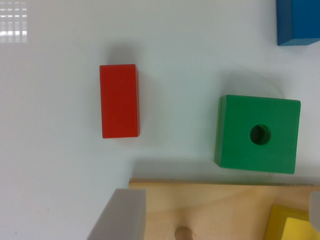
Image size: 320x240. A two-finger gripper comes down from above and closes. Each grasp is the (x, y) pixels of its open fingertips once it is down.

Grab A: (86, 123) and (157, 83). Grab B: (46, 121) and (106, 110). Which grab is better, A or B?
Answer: A

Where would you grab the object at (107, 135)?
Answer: [[92, 102], [151, 101]]

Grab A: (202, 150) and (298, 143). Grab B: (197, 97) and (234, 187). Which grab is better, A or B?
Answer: A

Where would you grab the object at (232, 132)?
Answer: [[204, 128], [299, 136]]

